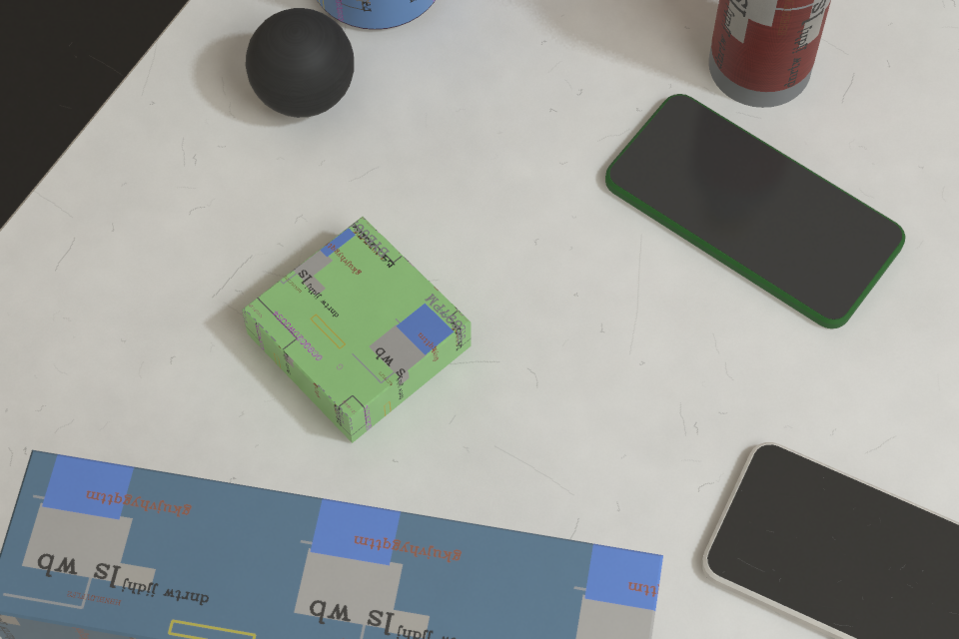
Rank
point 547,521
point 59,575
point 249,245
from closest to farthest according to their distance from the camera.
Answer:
point 59,575 → point 547,521 → point 249,245

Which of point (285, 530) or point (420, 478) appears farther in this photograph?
point (420, 478)

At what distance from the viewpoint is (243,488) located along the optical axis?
0.60m

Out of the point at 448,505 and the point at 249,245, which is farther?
the point at 249,245

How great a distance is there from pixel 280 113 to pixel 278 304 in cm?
12.2

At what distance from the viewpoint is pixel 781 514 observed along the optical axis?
0.92 m

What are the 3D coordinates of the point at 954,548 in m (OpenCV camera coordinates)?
(0.224, 0.108, 0.910)

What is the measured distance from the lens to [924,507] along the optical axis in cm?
92.0

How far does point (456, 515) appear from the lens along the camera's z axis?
3.038ft

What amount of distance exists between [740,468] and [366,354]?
0.19m

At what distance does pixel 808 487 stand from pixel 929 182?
0.629 ft

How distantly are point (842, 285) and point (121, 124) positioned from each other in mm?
387

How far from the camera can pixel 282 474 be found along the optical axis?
36.84 inches

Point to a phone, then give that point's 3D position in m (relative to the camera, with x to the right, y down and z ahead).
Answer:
[755,210], at (0.142, -0.056, 0.993)

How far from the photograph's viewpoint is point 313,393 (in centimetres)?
94.0

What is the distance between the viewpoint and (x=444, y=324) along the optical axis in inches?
37.03

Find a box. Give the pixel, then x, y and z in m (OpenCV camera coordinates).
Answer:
(358, 328), at (-0.059, 0.005, 0.940)

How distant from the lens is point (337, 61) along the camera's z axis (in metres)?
0.99

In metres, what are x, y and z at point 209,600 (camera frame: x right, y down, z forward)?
(-0.081, 0.084, 0.580)
